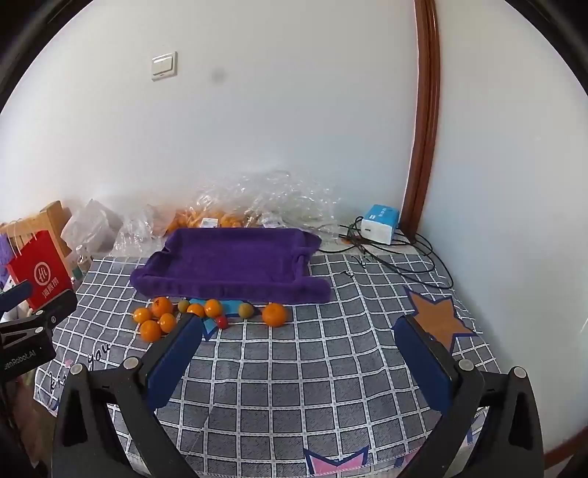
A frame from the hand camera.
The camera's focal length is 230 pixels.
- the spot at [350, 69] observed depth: 49.0 cm
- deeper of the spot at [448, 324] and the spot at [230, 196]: the spot at [230, 196]
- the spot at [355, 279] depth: 45.9 cm
